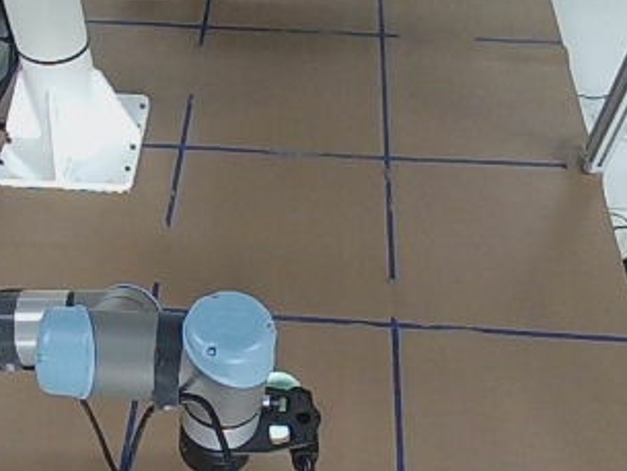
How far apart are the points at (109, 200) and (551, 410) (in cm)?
84.0
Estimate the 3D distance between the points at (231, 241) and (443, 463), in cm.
53.2
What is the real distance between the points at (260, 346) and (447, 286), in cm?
76.8
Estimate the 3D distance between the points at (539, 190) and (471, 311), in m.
0.335
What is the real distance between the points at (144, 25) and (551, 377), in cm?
117.0
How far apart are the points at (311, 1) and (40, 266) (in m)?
0.963
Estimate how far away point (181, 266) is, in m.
1.307
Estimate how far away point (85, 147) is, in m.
1.423
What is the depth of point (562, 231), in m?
1.360
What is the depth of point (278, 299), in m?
1.267
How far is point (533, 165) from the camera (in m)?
1.458
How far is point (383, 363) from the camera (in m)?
1.196
